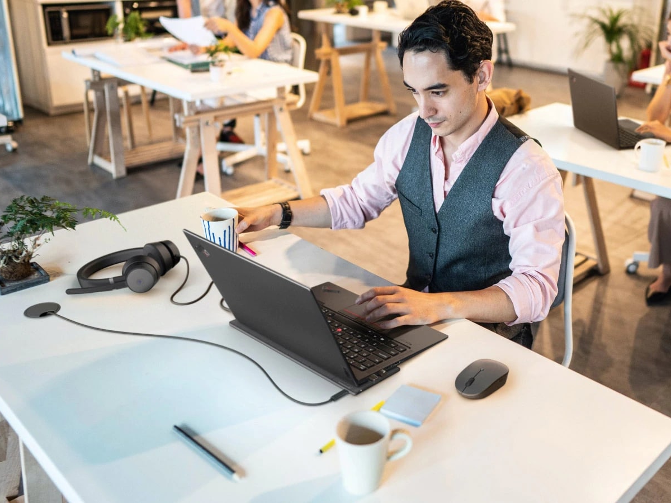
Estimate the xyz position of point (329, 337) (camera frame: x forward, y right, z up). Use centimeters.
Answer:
(110, -1, -13)

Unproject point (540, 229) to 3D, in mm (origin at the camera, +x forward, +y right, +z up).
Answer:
(1476, 430, 46)

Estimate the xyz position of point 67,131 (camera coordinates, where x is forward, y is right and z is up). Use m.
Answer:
(5.21, -1.98, 0.88)

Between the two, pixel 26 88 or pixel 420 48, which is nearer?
pixel 420 48

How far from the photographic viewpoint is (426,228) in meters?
1.67

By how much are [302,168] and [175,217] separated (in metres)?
2.09

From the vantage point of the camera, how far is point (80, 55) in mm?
3831

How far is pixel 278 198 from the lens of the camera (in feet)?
12.5

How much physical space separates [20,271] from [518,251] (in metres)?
1.05

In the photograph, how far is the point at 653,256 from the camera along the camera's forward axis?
2880 millimetres

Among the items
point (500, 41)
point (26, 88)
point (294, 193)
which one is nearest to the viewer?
point (294, 193)

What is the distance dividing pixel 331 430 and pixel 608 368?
1719 mm

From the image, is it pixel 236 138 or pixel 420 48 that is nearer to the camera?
pixel 420 48

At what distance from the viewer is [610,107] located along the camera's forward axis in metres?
2.46

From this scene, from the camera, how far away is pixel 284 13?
14.0 feet

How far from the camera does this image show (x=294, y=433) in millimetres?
1079

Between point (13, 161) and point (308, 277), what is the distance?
12.0 feet

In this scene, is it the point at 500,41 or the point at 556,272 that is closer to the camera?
the point at 556,272

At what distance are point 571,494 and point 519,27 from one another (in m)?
7.01

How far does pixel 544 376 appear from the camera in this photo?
3.95 ft

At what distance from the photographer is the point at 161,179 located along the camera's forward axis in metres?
4.31

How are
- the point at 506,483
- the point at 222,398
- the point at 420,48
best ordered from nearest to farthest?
the point at 506,483, the point at 222,398, the point at 420,48

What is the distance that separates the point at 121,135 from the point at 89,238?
2.69m
